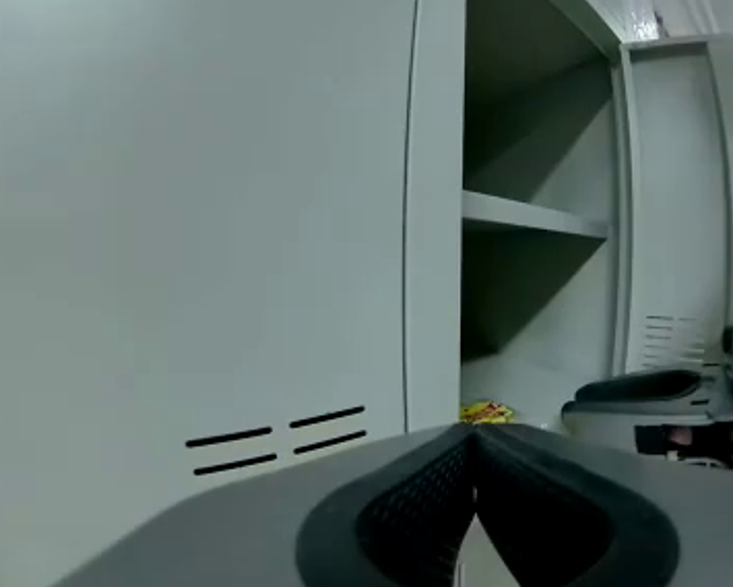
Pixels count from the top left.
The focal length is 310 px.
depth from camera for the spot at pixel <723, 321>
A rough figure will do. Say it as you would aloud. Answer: seventeen centimetres
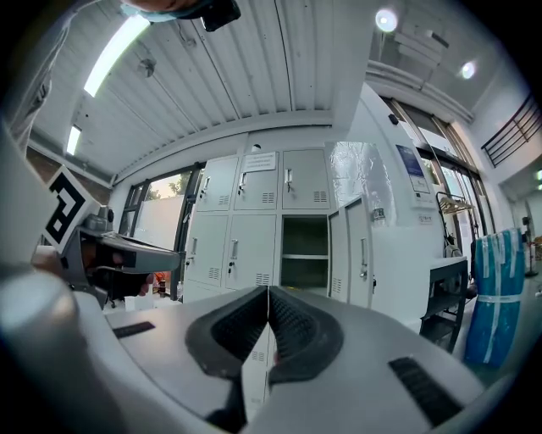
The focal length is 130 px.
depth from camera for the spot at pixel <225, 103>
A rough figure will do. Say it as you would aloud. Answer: one hundred twenty-two centimetres
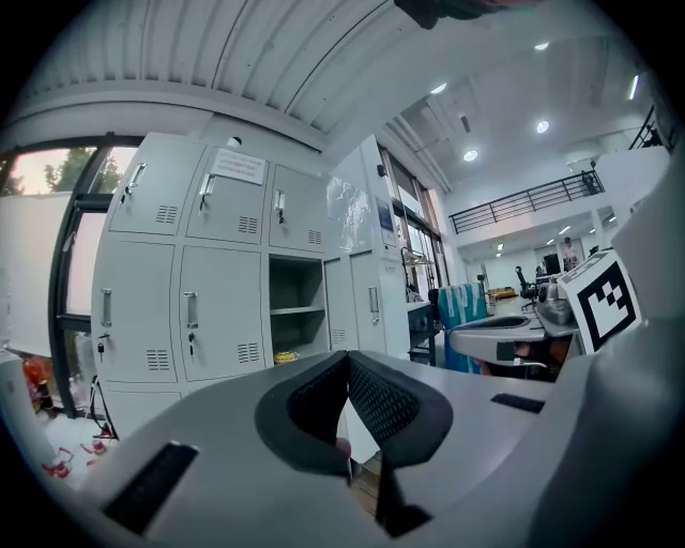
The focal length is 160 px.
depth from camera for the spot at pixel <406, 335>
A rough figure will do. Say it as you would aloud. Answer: ninety-two centimetres
